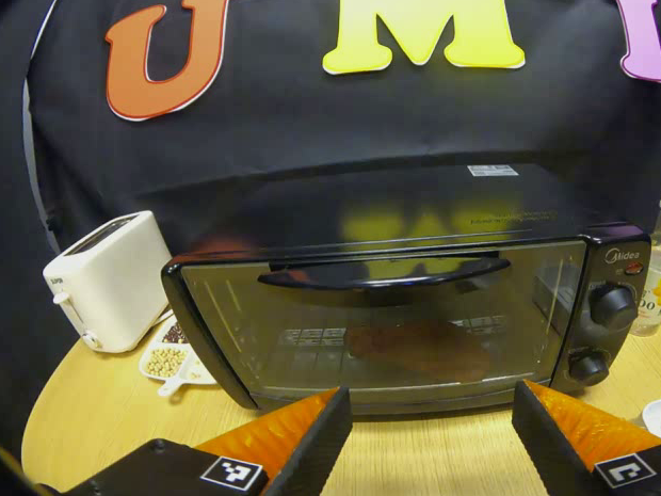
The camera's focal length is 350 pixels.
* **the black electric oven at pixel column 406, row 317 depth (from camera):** 0.199 metres.
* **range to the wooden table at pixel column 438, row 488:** 0.186 metres.
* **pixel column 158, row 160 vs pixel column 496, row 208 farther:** Pixel column 158, row 160.
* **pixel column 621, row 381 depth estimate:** 0.209 metres.
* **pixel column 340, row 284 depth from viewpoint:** 0.169 metres.
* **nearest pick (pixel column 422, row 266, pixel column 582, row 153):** Pixel column 422, row 266.
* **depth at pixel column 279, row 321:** 0.216 metres.
